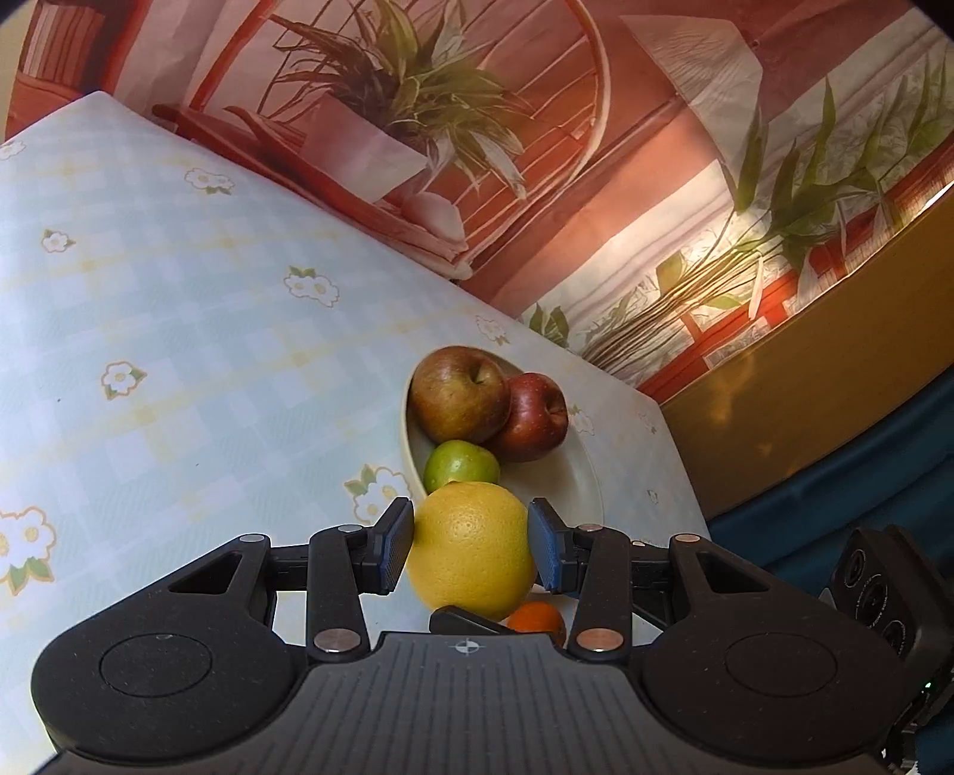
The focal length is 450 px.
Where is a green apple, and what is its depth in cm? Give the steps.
Location: (455, 461)
Endpoints: (425, 469), (495, 458)
Span in the image = sqrt((495 - 425)**2 + (469 - 458)**2) = 71 px
Actual span ~ 4.1 cm
Depth = focal length * actual span / span in the image = 450 * 4.1 / 71 = 26.0 cm
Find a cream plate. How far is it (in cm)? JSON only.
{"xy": [561, 477], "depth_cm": 37.3}
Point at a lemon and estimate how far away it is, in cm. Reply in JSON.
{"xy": [468, 558], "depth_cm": 14.6}
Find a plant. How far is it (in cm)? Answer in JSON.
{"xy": [425, 92], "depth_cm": 37.7}
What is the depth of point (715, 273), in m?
0.592
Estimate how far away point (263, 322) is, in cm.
26.1
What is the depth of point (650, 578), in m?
0.091
